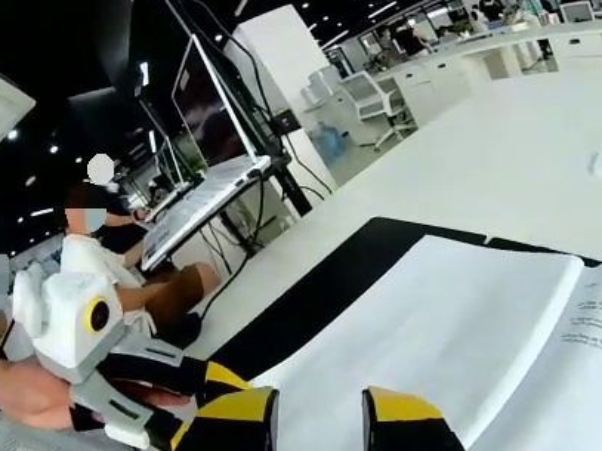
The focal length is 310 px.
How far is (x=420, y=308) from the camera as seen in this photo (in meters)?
0.235

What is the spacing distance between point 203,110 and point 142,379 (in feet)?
1.622

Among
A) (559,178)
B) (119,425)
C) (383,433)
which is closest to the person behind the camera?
(383,433)

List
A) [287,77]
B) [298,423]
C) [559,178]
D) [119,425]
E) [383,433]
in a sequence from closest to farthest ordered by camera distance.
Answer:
[383,433], [119,425], [298,423], [559,178], [287,77]

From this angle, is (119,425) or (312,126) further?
(312,126)

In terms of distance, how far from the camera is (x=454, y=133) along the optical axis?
54.2 centimetres

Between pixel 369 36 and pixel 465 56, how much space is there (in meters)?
3.343

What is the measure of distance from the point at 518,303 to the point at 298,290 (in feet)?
0.830

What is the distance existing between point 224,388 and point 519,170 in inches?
15.97

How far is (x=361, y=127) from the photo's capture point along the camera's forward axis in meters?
3.461

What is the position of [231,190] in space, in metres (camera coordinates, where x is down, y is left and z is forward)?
(-0.056, 0.107, 0.472)

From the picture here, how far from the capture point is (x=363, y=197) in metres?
0.511

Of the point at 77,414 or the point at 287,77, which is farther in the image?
the point at 287,77

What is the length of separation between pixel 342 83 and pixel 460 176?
3.203 m

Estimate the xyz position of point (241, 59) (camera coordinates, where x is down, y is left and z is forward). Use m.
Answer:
(-2.543, 0.910, 4.236)

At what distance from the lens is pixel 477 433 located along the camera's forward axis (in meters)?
0.118

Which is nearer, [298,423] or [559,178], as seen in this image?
[298,423]

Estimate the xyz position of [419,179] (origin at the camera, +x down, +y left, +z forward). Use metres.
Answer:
(-0.073, -0.180, 0.452)

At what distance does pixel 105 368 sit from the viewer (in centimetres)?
18.9

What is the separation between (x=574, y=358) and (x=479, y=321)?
0.079 metres

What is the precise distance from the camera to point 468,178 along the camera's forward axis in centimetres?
37.5

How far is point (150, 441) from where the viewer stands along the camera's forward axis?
0.157 m

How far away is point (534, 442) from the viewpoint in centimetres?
9.1
